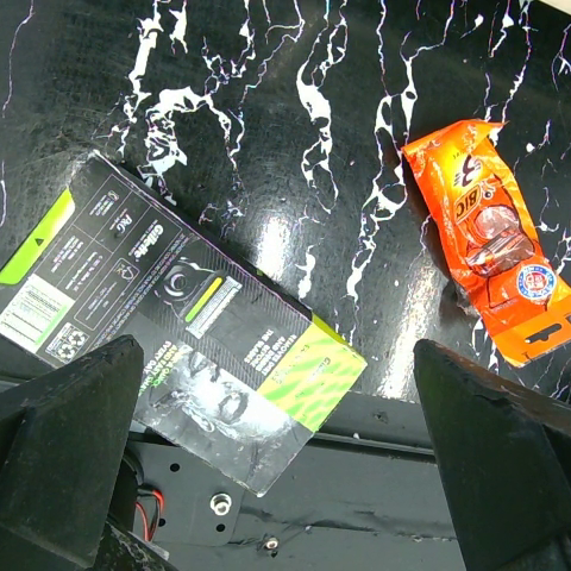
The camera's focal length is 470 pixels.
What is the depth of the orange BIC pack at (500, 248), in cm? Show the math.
Real size ~ 16.0 cm
Edge pixels: (442, 130), (550, 348)
Size in the image = sqrt((550 - 442)**2 + (348 - 130)**2) = 243 px
Distance from the camera = focal length * real size / size in the image = 470 * 16.0 / 243 = 30.9 cm
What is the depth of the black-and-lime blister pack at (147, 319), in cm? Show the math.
Real size ~ 17.6 cm
Edge pixels: (32, 232), (306, 440)
Size in the image = sqrt((306 - 32)**2 + (440 - 232)**2) = 344 px
Distance from the camera = focal length * real size / size in the image = 470 * 17.6 / 344 = 24.0 cm
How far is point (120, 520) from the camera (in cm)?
21.7
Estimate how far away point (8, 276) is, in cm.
21.1
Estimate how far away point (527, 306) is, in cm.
31.0
